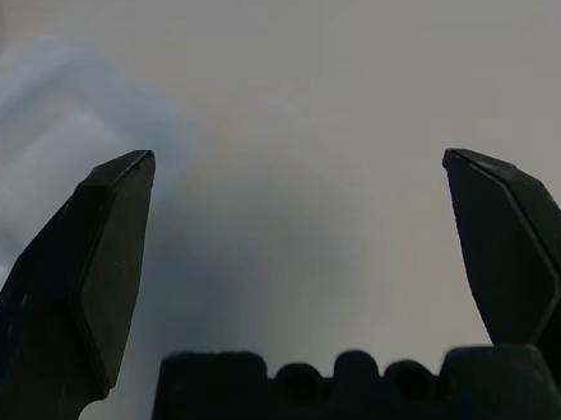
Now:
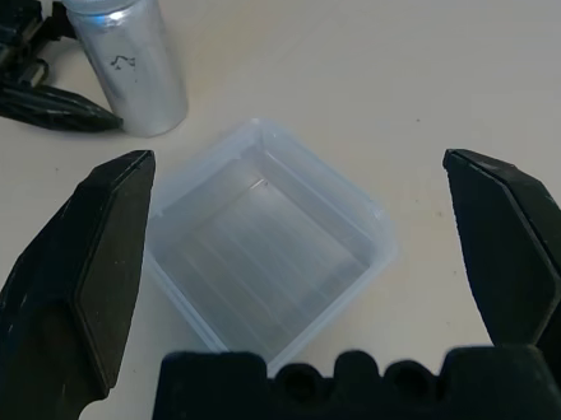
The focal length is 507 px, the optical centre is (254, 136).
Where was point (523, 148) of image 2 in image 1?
[339, 50]
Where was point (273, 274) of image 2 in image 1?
hidden
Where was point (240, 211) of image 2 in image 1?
[52, 140]
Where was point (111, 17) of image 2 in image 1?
out of view
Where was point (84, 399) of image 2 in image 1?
on the gripper
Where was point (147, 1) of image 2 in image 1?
out of view
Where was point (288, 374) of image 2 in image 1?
on the gripper
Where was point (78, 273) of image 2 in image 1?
on the gripper
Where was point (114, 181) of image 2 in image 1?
on the gripper
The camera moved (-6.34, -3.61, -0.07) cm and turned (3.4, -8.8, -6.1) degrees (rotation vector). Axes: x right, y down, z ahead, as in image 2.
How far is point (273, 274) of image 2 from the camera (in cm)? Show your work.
Same point in image 1: hidden, so can't triangulate
Depth by eye ≈ 28.1 cm
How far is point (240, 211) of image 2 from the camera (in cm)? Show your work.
Same point in image 1: (52, 140)
Lens distortion: small
Without the rotation = (52, 140) rotated by (-3.4, 8.8, 6.1) degrees = (137, 153)
Parallax in x = 137 - 240 = -103 px
Pixels from centre = 137 - 254 = -117 px
Depth = (focal length × move right - pixels from centre × move ahead) / parallax = (507 × (-6.34) - (-117) × (-0.07)) / (-103) = (-3214.38 - 8.19) / (-103) = -3222.57 / (-103) = 31.3 cm
